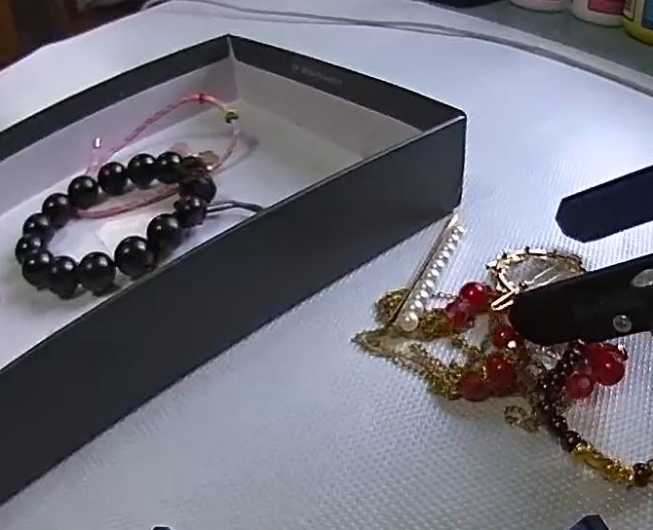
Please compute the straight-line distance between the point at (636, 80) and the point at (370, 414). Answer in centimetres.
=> Around 31 cm
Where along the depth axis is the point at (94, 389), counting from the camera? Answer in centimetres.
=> Around 16 cm
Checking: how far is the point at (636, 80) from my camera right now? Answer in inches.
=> Around 13 in
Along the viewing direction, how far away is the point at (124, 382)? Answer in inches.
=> Around 6 in
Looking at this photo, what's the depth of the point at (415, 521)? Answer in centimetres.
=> Around 14 cm
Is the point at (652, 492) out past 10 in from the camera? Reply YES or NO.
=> NO
